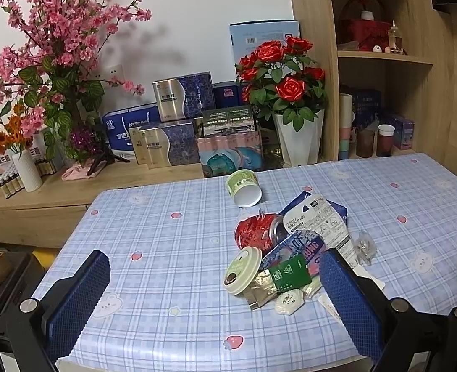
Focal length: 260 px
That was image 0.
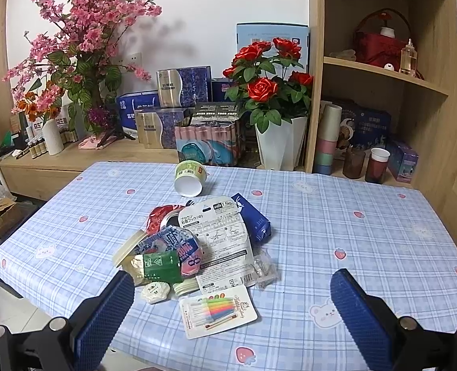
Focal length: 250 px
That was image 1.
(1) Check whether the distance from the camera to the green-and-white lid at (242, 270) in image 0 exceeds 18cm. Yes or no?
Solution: yes
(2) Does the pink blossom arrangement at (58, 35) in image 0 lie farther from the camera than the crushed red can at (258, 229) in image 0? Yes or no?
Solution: yes
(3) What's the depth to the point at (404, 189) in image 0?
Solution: 60.9cm
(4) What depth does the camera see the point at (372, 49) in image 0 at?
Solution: 76.4cm
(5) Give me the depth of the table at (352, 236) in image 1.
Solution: 48.0cm
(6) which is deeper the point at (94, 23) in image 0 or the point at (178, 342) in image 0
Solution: the point at (94, 23) in image 0
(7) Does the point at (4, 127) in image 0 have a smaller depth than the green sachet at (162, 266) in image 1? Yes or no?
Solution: no
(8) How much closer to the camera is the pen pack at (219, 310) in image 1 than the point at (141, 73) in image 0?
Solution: 65.9cm
